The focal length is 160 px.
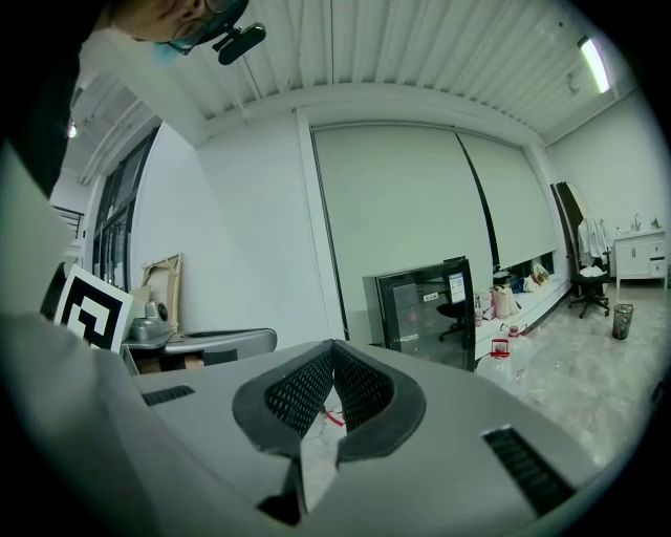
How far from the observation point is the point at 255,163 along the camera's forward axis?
119.1 cm

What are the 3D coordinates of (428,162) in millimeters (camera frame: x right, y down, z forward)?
(975, -1107, 1370)

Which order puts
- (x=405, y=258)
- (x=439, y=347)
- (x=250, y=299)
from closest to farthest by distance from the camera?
1. (x=439, y=347)
2. (x=250, y=299)
3. (x=405, y=258)

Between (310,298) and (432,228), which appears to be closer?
(310,298)

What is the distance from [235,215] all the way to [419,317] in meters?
1.455

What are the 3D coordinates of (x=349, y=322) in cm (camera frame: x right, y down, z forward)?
(10.7, 46.1, 124.6)

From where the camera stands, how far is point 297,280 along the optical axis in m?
1.144

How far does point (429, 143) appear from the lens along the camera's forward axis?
1387mm

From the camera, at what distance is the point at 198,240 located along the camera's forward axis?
1150 millimetres

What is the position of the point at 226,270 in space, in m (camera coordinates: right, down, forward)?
(-0.893, 0.034, 1.142)

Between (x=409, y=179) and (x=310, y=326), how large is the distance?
1587 mm

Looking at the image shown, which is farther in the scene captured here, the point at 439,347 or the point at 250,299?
the point at 250,299

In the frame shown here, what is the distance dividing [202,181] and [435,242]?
232.5cm

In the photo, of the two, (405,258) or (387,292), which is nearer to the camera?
(387,292)

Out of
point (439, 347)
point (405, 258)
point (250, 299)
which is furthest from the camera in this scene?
point (405, 258)

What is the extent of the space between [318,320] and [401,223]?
106.6 cm

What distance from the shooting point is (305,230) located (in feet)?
3.818

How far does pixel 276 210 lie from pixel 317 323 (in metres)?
0.930

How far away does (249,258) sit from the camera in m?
1.149

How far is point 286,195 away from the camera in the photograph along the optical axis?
3.860 feet

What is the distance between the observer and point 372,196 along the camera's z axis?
1.328 m

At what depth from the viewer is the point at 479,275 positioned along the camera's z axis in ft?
4.329

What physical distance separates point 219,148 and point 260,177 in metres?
0.734
